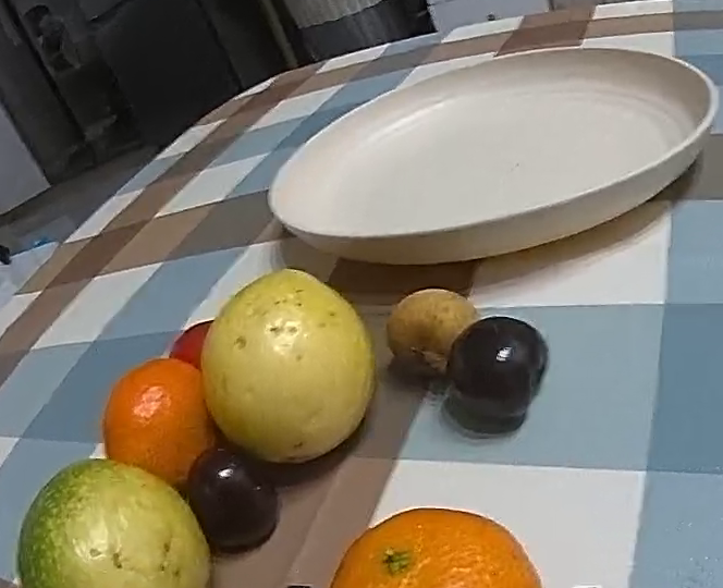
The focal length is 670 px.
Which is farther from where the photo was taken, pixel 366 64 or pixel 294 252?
pixel 366 64

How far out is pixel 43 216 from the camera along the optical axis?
2.935 metres

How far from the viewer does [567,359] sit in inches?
7.22

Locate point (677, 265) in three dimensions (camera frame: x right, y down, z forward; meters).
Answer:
(0.101, -0.013, 0.200)

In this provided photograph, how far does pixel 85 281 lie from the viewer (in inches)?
15.96

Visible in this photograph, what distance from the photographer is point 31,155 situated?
118.02 inches

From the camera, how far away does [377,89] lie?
496 millimetres

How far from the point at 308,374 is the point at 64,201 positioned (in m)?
3.102

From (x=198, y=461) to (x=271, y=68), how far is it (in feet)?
7.777

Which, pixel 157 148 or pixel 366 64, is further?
pixel 157 148

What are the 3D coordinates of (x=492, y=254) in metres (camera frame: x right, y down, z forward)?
(0.043, -0.014, 0.221)

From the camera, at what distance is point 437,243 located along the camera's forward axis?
8.52 inches

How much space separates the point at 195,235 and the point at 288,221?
0.135m

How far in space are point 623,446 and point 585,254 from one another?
0.290 feet

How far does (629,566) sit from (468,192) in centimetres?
19.0

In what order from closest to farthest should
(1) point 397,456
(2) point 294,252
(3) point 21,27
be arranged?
(1) point 397,456, (2) point 294,252, (3) point 21,27

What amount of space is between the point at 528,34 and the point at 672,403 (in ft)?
1.404

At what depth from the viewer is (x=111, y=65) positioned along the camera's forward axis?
237.3 cm

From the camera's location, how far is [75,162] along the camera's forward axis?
9.733 ft

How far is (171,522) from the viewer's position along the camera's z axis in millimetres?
143

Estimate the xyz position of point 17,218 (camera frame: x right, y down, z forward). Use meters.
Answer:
(-1.814, -0.483, 3.217)

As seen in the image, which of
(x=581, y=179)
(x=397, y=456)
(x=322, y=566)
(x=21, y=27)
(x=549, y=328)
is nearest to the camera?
(x=322, y=566)

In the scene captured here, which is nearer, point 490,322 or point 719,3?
point 490,322
